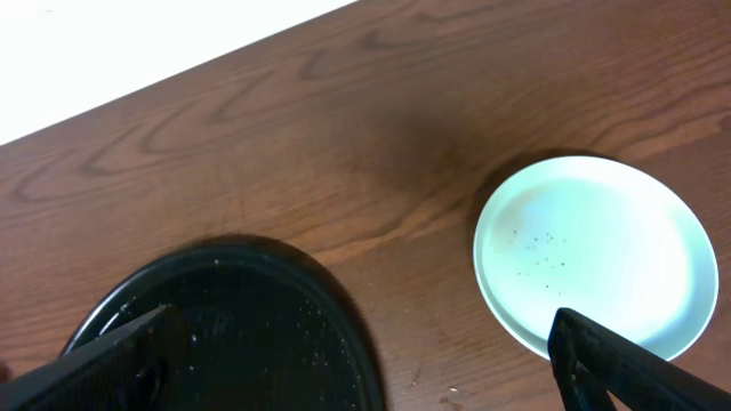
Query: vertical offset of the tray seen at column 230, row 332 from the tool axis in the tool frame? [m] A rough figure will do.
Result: down by 0.21
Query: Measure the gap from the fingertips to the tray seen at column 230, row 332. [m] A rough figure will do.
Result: 0.33
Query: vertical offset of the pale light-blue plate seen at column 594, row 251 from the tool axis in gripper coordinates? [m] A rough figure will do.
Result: down by 0.11
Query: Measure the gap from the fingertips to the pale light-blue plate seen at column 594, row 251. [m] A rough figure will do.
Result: 0.32
